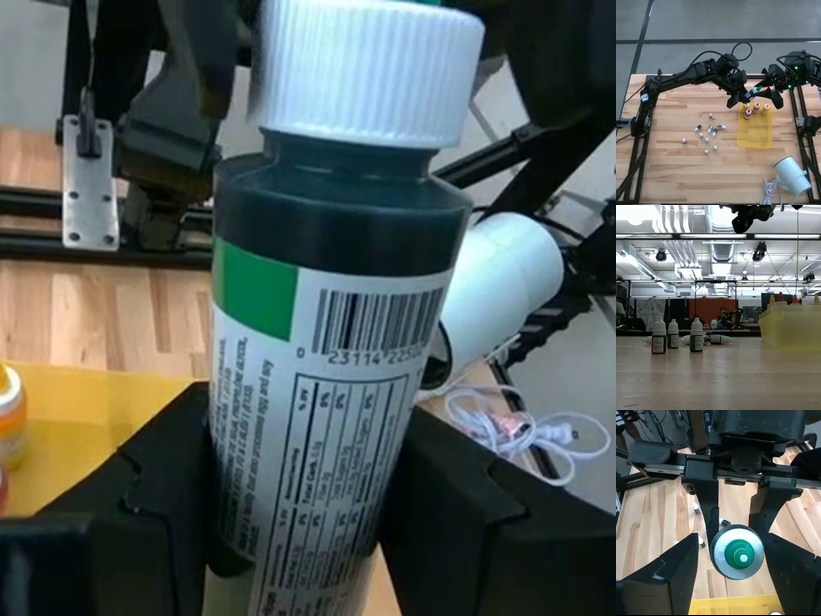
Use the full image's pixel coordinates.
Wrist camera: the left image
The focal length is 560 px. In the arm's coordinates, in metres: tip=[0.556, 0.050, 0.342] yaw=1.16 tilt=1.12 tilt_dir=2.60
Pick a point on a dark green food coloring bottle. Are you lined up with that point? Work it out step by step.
Dark green food coloring bottle: at (325, 343)
Spot straight below the gripper: (295, 410)
Gap right in the picture ≈ -0.011 m (measured in the arm's xy plane; from this camera angle, the point appears right of the landing spot)
Gap up in the picture ≈ -0.019 m (measured in the arm's xy plane; from this camera angle, the point appears above the landing spot)
Picture right, in the arm's axes = (cos(yaw), sin(yaw)) = (cos(1.16), sin(1.16)) = (0.399, 0.917)
Picture up, in the arm's axes = (-sin(yaw), cos(yaw)) = (-0.917, 0.399)
Move = gap right × picture right + gap up × picture up = -0.011 × (0.399, 0.917) + (-0.019) × (-0.917, 0.399) = (0.013, -0.018) m
New position = tip + move = (0.556, 0.050) + (0.013, -0.018) = (0.569, 0.032) m
Length of the move = √(0.013² + (-0.018)²) = 0.022 m
Lined up (within 0.02 m)? 0.022 ≥ 0.02, so no
